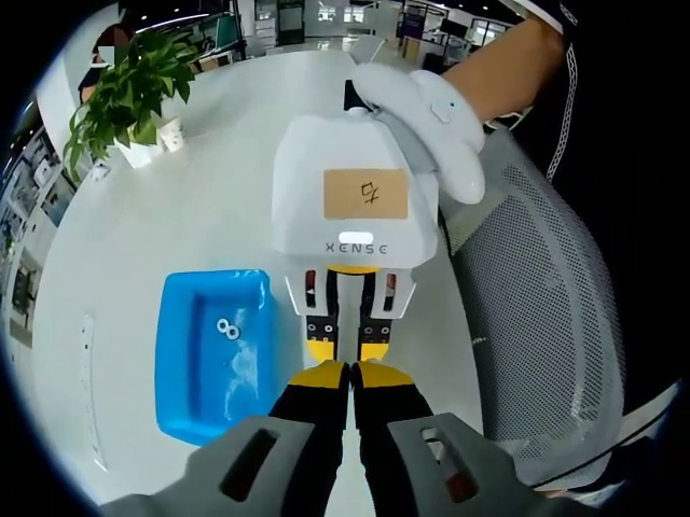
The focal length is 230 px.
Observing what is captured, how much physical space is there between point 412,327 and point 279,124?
1.536ft

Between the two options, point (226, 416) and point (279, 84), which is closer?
point (226, 416)

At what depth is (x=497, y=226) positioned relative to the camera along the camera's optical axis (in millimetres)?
258

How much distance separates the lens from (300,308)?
15.5 cm

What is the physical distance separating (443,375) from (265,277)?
20.6cm

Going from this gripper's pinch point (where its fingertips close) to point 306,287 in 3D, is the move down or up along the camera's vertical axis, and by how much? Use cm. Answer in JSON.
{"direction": "up", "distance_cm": 4.0}

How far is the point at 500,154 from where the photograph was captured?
224 millimetres

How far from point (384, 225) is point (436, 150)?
0.097 feet

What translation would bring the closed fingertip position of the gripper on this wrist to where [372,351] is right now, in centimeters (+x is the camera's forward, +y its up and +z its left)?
(4.6, -1.1, -1.4)

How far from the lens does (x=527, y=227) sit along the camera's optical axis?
0.21 metres

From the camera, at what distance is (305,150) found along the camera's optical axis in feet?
0.23

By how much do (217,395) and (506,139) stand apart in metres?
0.45

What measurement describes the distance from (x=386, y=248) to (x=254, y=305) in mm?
201

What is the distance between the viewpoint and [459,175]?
0.06m

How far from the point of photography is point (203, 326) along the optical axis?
210 mm

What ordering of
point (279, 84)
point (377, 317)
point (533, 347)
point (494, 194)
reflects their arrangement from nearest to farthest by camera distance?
point (377, 317) → point (533, 347) → point (494, 194) → point (279, 84)

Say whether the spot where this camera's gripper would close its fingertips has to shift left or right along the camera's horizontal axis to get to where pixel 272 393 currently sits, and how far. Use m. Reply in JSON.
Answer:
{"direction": "left", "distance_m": 0.074}

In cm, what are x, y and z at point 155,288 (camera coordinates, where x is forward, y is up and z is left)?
(22.6, -3.9, 26.5)

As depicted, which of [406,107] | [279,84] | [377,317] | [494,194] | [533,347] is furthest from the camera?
[279,84]

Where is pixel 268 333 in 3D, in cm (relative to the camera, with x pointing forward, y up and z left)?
(19.7, -6.9, 7.6)

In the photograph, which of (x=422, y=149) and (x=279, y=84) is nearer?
(x=422, y=149)

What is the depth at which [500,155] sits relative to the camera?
0.736 feet

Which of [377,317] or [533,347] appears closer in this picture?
[377,317]

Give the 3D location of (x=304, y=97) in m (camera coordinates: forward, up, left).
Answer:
(0.500, 0.445, 0.123)

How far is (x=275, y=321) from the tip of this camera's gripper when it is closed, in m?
0.14

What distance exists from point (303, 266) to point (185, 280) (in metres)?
0.15

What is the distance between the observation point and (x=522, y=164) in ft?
0.67
